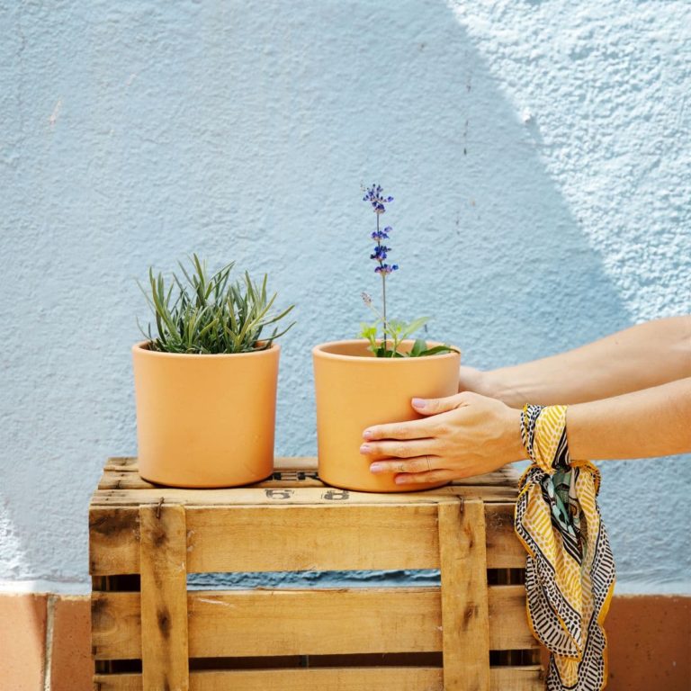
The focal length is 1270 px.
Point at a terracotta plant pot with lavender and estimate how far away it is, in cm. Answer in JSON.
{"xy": [374, 382], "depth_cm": 136.7}
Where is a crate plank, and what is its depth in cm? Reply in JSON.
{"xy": [308, 622], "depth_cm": 134.4}
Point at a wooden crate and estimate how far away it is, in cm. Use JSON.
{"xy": [309, 620], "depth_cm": 134.4}
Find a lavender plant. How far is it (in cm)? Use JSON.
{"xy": [381, 319], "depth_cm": 147.2}
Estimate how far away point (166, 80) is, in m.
1.788
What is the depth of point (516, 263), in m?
1.833
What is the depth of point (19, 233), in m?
1.794
